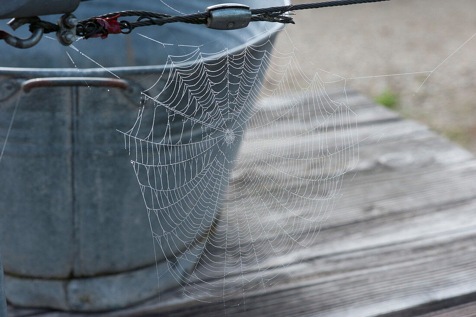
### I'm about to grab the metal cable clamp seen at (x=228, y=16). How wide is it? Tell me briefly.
Around 2.3 cm, I'd say.

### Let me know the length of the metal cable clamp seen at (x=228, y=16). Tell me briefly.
around 3.8 cm

